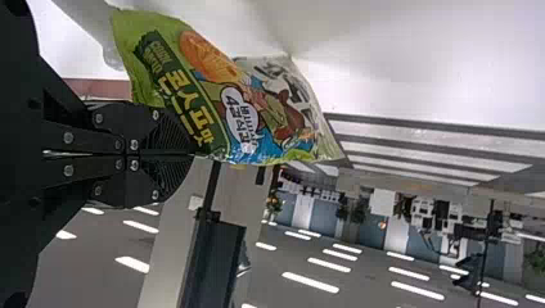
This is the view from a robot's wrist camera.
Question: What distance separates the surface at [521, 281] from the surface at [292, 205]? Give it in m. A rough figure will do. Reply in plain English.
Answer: The distance of the surface at [521, 281] from the surface at [292, 205] is about 9.99 metres.

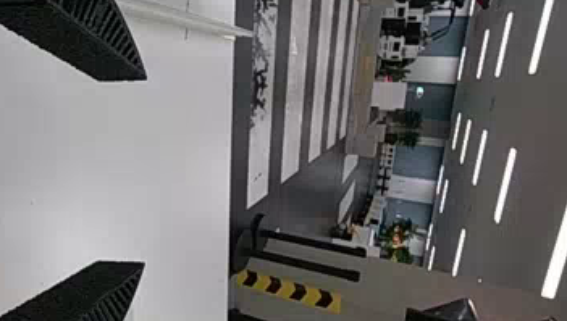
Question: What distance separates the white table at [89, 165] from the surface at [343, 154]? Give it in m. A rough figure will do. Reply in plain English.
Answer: The distance of the white table at [89, 165] from the surface at [343, 154] is about 6.29 metres.

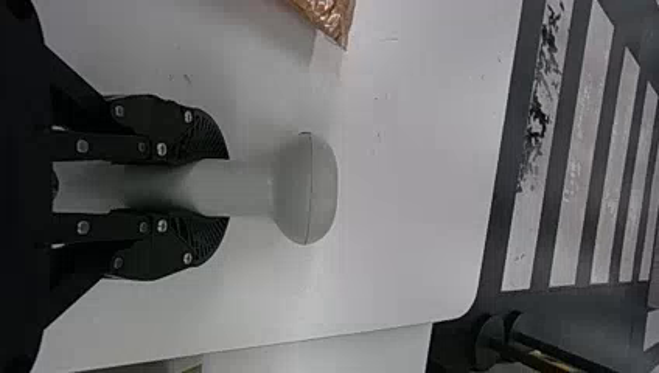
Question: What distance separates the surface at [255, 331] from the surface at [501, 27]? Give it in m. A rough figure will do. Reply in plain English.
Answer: The distance of the surface at [255, 331] from the surface at [501, 27] is about 0.43 metres.

